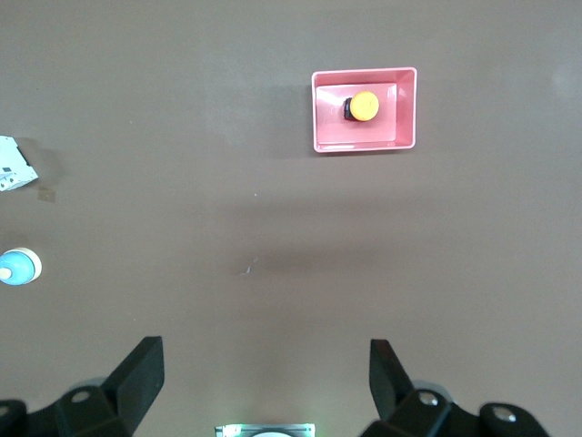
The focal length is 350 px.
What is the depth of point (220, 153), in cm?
57.3
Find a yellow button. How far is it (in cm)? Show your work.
Pixel: (365, 105)
Opposite edges: (349, 106), (378, 106)
Span in pixels = 378 - 349 = 29 px
Real span: about 4.0 cm
Distance = focal length * real span / span in pixels = 350 * 4.0 / 29 = 48.3 cm
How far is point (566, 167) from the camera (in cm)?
57.6
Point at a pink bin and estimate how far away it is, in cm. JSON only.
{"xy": [391, 131], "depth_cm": 56.5}
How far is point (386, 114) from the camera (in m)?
0.558
